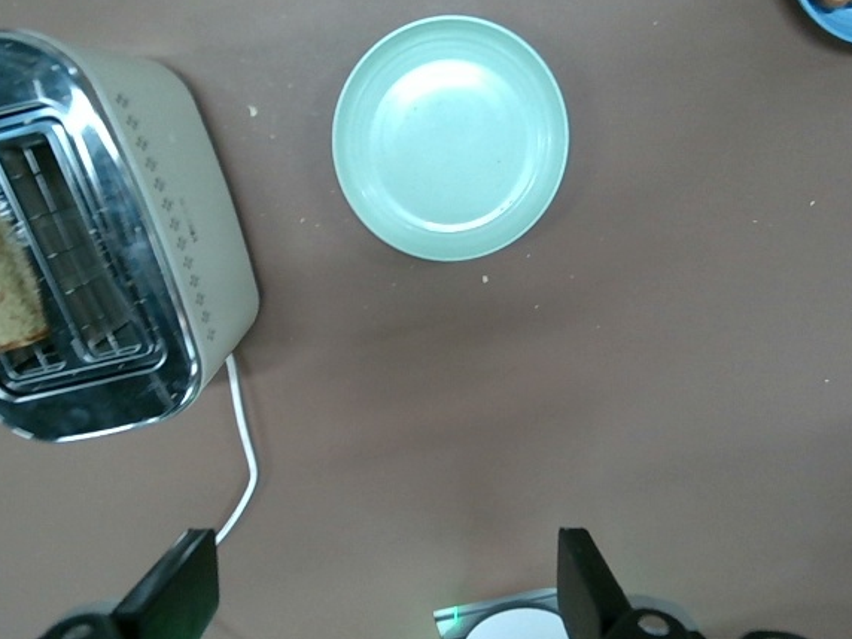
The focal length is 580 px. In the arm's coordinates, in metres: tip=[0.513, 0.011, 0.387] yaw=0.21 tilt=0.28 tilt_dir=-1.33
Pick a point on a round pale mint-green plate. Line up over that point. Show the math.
Round pale mint-green plate: at (452, 137)
Where the gripper would land: (409, 239)
Offset right in the image ≈ 0.039 m
Offset up in the image ≈ 0.087 m
Image right, in the arm's axes = (cos(yaw), sin(yaw)) = (cos(0.21), sin(0.21)) = (0.978, 0.208)
Image up, in the arm's axes = (-sin(yaw), cos(yaw)) = (-0.208, 0.978)
Move = offset right × image right + offset up × image up = 0.039 × (0.978, 0.208) + 0.087 × (-0.208, 0.978) = (0.020, 0.093) m
New position = tip + move = (0.513, 0.011) + (0.020, 0.093) = (0.533, 0.104) m
Length of the move = √(0.020² + 0.093²) = 0.095 m
Lined up before moving (within 0.02 m)? 0.095 ≥ 0.02, so no
